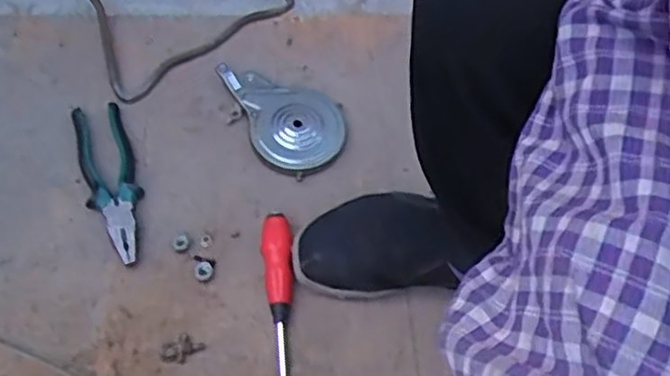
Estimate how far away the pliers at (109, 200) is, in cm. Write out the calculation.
Edges: (108, 104), (136, 262)
Real size across the view ≈ 17.2 cm
Apparent size = √((136 - 108)² + (262 - 104)²) = 160 px
Focal length ≈ 690 px
Depth = focal length · real size / apparent size = 690 · 17.2 / 160 = 74.2 cm
